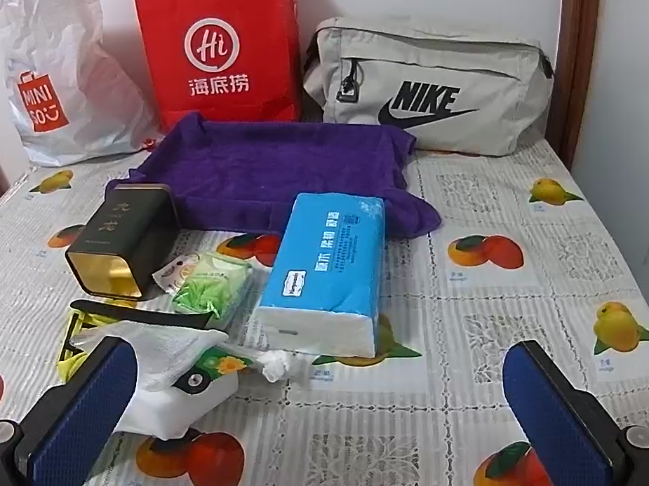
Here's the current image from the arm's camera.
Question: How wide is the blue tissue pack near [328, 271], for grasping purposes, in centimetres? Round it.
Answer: Approximately 9 cm.

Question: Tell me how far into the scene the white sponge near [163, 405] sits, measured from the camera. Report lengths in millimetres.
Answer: Approximately 249 mm.

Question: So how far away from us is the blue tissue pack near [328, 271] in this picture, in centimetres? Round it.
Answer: Approximately 34 cm.

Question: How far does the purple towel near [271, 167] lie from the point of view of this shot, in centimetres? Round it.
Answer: Approximately 59 cm.

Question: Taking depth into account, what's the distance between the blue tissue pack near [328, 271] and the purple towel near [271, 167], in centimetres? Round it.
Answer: Approximately 28 cm.

